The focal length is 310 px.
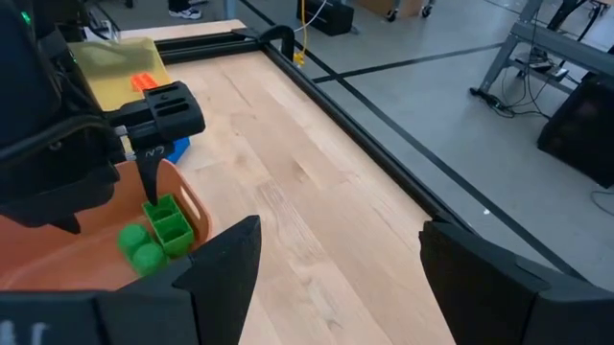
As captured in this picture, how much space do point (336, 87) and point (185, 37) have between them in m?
1.731

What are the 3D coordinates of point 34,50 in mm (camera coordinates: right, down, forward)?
(-94, -42, 106)

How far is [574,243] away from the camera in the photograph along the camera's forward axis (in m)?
1.511

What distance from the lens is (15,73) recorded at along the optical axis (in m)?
0.105

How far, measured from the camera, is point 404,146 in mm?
1897

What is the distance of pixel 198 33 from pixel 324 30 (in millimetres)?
2487

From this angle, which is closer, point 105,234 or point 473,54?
point 105,234

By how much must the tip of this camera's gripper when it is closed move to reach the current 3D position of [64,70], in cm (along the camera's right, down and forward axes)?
(-14.9, -7.7, 6.6)

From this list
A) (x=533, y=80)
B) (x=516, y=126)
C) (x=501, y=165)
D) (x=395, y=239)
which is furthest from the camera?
(x=533, y=80)

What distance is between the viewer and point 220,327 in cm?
7.1

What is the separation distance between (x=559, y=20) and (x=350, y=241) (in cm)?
294.0

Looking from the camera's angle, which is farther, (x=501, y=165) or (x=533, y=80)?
(x=533, y=80)

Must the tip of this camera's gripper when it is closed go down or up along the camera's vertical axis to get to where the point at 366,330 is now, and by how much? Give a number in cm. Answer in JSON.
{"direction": "down", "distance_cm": 13.8}

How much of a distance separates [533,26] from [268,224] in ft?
8.424

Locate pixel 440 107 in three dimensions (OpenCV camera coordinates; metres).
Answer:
(0.975, -0.482, 2.266)

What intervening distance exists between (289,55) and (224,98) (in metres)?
0.249

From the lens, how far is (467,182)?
1.731m

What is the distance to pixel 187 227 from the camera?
1.053 feet

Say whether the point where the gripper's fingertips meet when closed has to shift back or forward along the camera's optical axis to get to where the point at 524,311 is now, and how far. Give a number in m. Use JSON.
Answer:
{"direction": "back", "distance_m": 0.049}

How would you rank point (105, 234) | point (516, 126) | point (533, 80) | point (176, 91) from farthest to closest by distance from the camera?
1. point (533, 80)
2. point (516, 126)
3. point (105, 234)
4. point (176, 91)

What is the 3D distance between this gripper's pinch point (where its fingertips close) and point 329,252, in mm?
268

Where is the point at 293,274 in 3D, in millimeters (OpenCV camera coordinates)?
(-16, 111, 342)

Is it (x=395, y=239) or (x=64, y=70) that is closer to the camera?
(x=64, y=70)

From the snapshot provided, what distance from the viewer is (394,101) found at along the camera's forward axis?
2254mm

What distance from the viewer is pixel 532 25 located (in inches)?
82.84

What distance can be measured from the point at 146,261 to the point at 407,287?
27.2 cm

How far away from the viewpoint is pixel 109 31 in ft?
1.926
